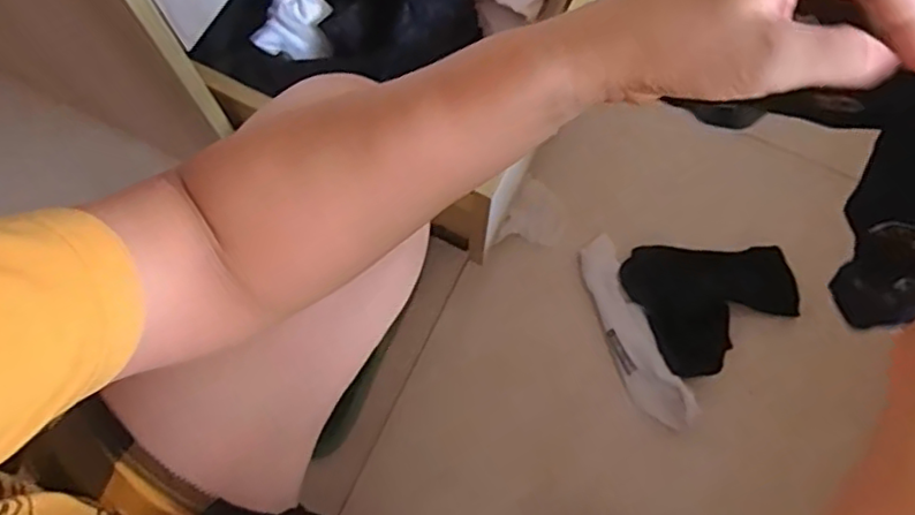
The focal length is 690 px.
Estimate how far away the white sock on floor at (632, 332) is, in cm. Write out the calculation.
Endpoints: (582, 247), (679, 430)
Actual size ≈ 22.4 cm
Size in the image = √((679 - 582)² + (430 - 247)²) = 207 px
Distance = focal length · actual size / size in the image = 690 · 22.4 / 207 = 74.7 cm
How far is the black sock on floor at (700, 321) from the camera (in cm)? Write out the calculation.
Endpoints: (623, 291), (798, 291)
Actual size ≈ 19.4 cm
Size in the image = 798 - 623 = 175 px
Distance = focal length · actual size / size in the image = 690 · 19.4 / 175 = 76.5 cm
